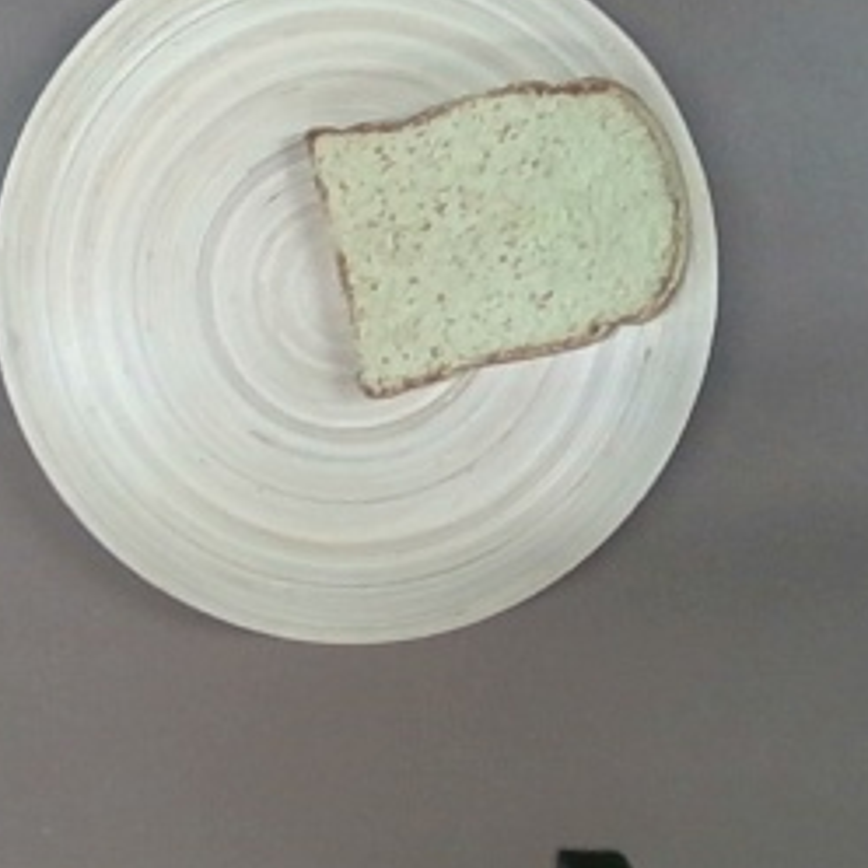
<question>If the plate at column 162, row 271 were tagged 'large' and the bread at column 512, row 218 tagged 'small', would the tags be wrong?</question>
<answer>no</answer>
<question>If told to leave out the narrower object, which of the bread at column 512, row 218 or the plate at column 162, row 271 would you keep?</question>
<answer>the plate</answer>
